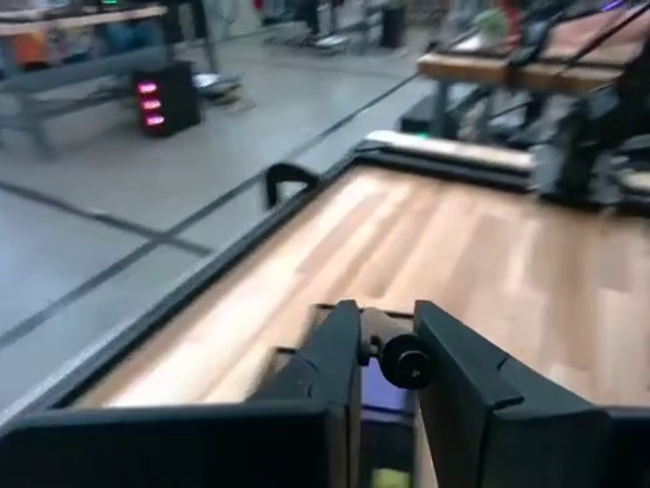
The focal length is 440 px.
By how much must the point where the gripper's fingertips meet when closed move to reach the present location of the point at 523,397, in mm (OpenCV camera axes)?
(9, 2, -49)

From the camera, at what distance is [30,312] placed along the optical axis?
1.882m

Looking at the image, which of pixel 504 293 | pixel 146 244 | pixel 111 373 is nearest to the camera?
pixel 111 373

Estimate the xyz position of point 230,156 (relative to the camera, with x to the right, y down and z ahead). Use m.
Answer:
(-0.662, -0.619, 3.176)

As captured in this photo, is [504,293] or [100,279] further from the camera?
[100,279]

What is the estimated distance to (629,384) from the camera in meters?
0.371

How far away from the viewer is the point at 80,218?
8.316 ft

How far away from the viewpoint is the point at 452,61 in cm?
164.5

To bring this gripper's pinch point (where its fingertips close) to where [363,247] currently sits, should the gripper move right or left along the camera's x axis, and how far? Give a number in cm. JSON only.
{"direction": "right", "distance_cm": 3.3}

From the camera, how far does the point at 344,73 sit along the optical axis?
15.971 ft

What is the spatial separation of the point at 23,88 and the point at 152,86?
894 millimetres

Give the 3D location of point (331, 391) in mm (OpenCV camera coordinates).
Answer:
(1, 21, 63)

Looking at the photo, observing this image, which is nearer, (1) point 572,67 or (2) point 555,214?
(2) point 555,214

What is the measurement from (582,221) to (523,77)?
3.671 ft

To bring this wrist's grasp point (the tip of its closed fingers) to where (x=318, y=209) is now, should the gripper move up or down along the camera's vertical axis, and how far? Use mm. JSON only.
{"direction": "up", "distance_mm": 72}

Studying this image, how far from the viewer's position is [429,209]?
2.156 feet

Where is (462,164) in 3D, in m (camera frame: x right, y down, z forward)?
(0.241, -0.139, 0.754)

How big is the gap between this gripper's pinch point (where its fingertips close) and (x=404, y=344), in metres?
0.022

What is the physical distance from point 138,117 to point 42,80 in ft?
2.207

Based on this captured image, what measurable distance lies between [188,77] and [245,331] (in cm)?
358.0

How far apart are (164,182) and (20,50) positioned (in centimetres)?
159.5

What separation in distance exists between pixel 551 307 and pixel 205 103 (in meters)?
4.209

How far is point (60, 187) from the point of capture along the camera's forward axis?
2.879 metres

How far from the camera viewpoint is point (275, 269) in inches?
21.48

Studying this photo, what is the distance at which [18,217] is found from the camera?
257.9 cm

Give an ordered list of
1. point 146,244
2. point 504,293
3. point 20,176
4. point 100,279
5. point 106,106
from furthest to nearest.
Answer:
point 106,106
point 20,176
point 146,244
point 100,279
point 504,293

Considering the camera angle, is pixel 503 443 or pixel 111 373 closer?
pixel 503 443
